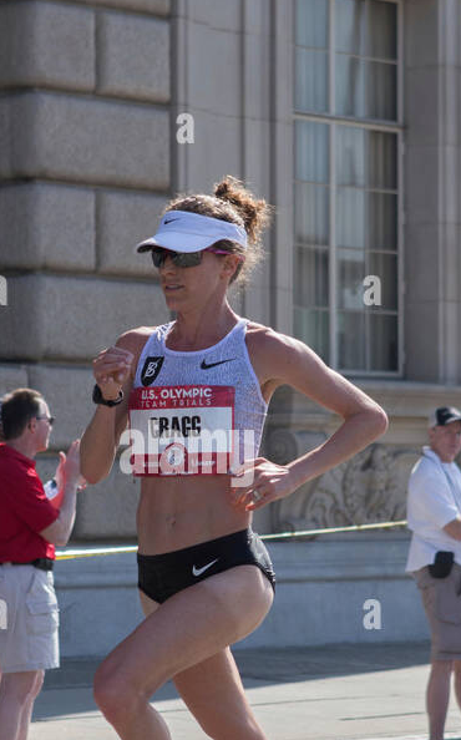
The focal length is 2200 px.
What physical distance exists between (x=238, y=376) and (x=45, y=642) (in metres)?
3.99

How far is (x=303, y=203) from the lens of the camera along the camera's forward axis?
18629 mm

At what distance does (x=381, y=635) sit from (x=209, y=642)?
12414 mm

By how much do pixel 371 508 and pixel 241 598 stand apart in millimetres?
12626

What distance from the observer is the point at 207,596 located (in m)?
5.57

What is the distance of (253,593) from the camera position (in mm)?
5629

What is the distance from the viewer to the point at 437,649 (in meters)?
11.1

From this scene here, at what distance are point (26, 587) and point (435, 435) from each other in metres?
2.73

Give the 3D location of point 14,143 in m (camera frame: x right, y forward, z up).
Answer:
(-1.59, 16.27, 1.66)

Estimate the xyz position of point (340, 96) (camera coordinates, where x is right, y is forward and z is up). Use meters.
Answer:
(0.94, 19.07, 2.34)

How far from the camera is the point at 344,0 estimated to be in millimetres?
19111

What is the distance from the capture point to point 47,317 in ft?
52.8

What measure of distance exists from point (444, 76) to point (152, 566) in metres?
14.1

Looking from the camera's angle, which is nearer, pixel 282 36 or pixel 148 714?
pixel 148 714

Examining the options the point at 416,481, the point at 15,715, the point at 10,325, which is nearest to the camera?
the point at 15,715

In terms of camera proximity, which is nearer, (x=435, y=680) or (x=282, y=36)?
(x=435, y=680)

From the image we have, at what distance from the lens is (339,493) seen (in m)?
17.9

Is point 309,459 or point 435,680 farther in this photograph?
point 435,680

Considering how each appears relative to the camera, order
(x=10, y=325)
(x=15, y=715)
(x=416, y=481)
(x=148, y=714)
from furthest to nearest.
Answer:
(x=10, y=325)
(x=416, y=481)
(x=15, y=715)
(x=148, y=714)

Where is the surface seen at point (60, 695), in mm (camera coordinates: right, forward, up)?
(-1054, 13520, -2018)

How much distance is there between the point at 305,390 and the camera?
5842 millimetres

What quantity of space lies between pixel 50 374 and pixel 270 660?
2.64 metres

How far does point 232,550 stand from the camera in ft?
18.6
